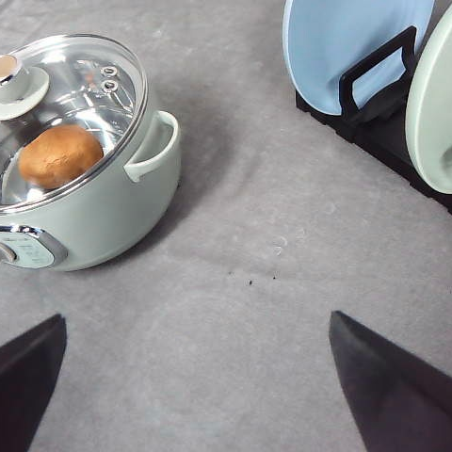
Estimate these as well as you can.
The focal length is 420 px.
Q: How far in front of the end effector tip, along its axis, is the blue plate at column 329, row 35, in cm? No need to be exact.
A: 39 cm
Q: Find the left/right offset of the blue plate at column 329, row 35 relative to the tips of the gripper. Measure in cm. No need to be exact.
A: right: 14 cm
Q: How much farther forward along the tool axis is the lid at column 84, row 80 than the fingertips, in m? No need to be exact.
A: 0.41 m
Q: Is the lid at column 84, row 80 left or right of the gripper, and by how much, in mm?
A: left: 131 mm
